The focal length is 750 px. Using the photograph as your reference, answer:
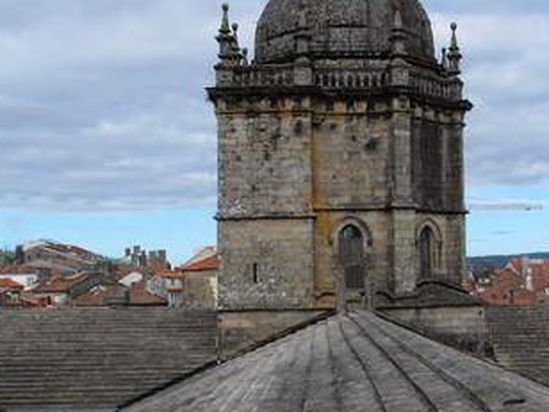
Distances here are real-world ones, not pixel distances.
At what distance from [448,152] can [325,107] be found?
509cm

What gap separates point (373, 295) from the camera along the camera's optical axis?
20.4m

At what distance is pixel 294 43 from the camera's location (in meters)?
26.2

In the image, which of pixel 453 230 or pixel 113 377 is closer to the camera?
pixel 113 377

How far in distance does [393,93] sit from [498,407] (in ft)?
71.1

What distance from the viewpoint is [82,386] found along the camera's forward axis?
22.3 meters

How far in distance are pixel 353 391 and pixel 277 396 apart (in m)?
0.98

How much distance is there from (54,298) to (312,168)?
38383 millimetres

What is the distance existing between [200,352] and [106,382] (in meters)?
3.26

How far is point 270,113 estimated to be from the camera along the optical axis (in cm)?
2521

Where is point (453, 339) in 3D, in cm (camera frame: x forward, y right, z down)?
(1805, 444, 330)

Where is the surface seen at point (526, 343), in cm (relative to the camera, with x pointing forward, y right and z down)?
(2202, 770, 416)

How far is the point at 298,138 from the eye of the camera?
82.6ft

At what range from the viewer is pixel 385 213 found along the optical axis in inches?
997

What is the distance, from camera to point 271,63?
1039 inches

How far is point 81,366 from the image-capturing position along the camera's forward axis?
23.6 meters

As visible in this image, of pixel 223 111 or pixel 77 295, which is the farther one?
pixel 77 295

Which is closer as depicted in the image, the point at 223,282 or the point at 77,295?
the point at 223,282

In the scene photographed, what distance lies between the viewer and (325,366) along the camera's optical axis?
8.36 metres

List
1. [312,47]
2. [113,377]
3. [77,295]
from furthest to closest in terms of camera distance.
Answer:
[77,295] > [312,47] > [113,377]

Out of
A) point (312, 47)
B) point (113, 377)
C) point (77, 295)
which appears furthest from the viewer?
point (77, 295)

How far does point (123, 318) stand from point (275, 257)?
5.99 meters

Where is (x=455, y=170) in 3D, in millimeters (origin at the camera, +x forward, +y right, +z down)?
(27665, 6748, -1329)
